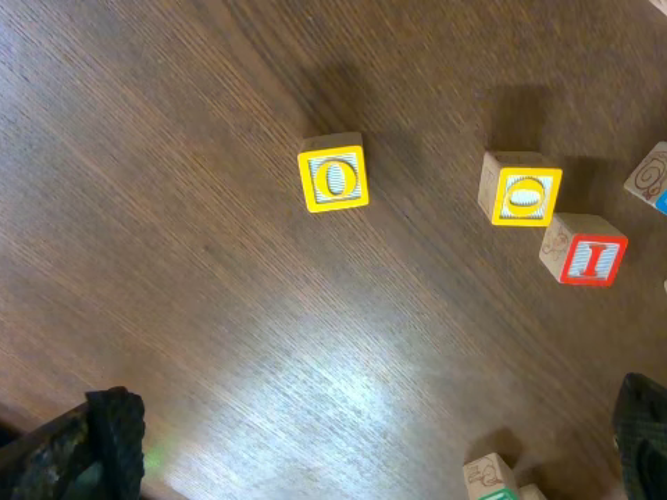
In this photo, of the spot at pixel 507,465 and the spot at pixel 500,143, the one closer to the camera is the spot at pixel 500,143.
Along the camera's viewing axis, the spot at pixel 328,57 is 22.2 cm out.
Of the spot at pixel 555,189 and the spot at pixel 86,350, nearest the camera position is the spot at pixel 555,189.
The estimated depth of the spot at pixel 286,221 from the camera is 26.1 cm.
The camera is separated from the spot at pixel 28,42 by 22.4 cm.
